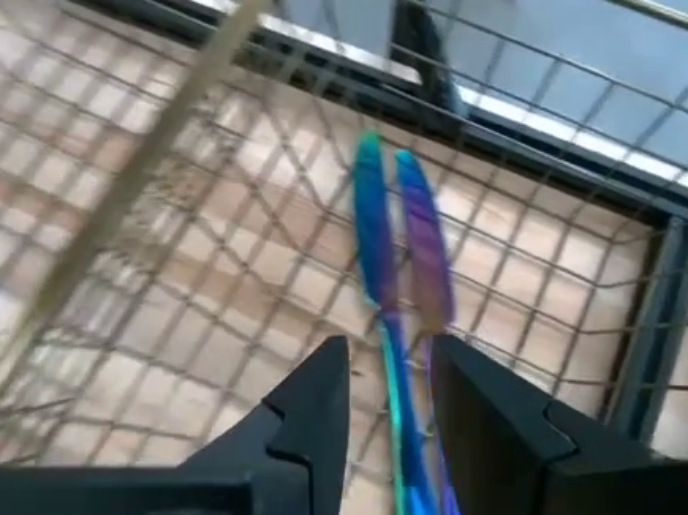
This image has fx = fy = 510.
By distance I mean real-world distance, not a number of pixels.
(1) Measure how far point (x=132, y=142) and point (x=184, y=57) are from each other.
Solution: Roughly 6.6 centimeters
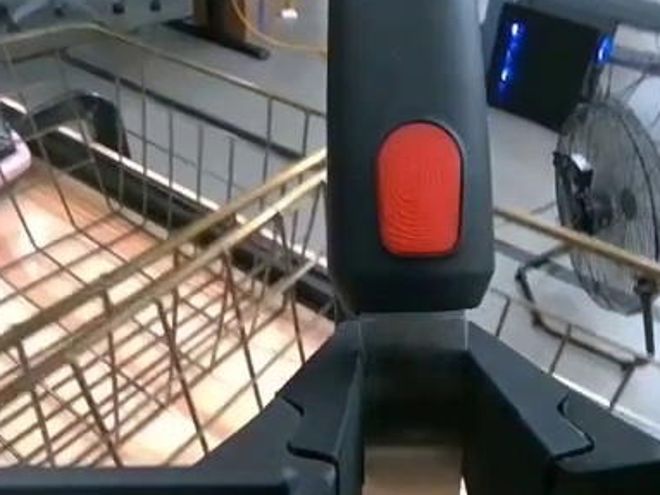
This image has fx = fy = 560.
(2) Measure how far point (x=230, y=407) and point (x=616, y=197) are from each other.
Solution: Roughly 128.1 centimeters
